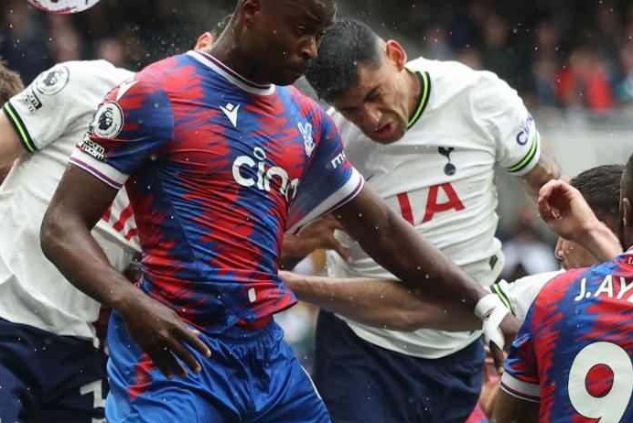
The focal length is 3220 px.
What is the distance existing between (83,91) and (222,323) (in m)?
2.19

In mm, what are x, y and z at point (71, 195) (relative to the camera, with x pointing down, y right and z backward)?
(-46, -704, -9271)

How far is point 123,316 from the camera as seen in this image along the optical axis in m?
9.13

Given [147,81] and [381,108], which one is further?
[381,108]

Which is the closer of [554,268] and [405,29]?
[554,268]

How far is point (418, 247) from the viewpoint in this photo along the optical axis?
10830 millimetres

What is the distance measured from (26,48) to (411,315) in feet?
80.8

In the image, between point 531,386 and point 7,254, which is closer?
point 531,386

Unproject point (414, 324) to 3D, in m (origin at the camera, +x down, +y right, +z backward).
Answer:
(0.43, 0.38, -12.34)

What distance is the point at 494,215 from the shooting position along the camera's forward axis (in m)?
13.7

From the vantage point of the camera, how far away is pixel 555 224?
10.4 m

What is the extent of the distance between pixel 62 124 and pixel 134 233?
47cm

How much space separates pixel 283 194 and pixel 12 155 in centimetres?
180

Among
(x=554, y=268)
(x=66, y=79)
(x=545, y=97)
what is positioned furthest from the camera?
(x=545, y=97)

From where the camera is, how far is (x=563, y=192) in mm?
10233

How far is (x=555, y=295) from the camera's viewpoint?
892 centimetres

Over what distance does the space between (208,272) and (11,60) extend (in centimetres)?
2678

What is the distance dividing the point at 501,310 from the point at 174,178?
159 centimetres

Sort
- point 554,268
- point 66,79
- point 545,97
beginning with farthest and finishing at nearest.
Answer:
point 545,97 > point 554,268 > point 66,79

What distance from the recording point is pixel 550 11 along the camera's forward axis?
44898mm

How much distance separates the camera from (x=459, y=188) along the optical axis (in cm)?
1323

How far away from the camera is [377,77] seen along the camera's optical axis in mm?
12297

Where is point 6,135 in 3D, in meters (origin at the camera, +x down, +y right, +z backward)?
(-0.27, -1.09, -11.35)
